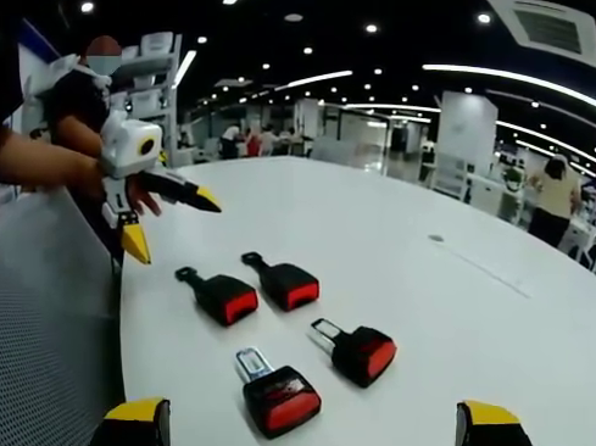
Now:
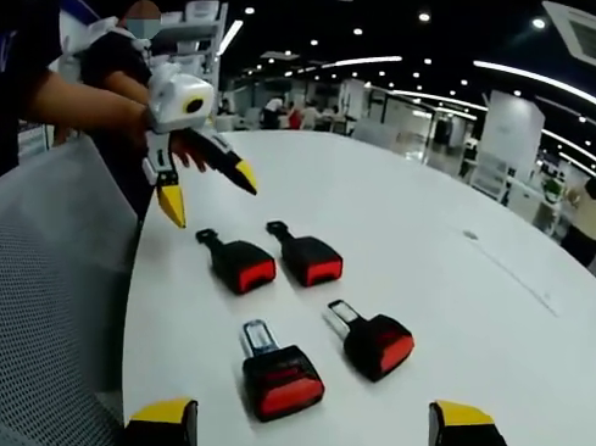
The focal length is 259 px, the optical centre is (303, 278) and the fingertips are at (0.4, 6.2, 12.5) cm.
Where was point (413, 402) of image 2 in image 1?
[405, 401]
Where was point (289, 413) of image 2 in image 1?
[293, 427]
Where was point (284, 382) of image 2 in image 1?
[283, 399]
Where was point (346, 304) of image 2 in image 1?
[328, 321]
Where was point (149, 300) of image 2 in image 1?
[141, 341]
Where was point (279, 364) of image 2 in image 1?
[276, 385]
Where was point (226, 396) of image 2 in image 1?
[231, 421]
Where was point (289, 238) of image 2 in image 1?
[265, 267]
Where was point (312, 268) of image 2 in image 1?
[292, 293]
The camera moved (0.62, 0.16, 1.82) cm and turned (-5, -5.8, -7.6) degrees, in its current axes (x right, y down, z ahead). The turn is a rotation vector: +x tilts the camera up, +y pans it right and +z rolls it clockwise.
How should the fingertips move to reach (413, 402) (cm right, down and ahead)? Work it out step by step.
In image 1: (405, 401)
Lens distortion: too large to triangulate
Depth ≈ 18.5 cm
Right of the camera ≈ 9.3 cm
Down from the camera ≈ 10.4 cm
Offset = (right, down, depth) - fingertips = (9.3, 10.4, 18.5) - (0.4, 6.2, 12.5) = (8.9, 4.2, 6.0) cm
Would closing now pinch that exact spot? no
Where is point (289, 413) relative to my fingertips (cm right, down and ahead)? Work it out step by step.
In image 1: (293, 427)
Lens distortion: too large to triangulate
Depth ≈ 16.9 cm
Right of the camera ≈ -1.0 cm
Down from the camera ≈ 9.7 cm
Offset = (right, down, depth) - fingertips = (-1.0, 9.7, 16.9) - (0.4, 6.2, 12.5) = (-1.4, 3.5, 4.4) cm
Would closing now pinch that exact spot? no
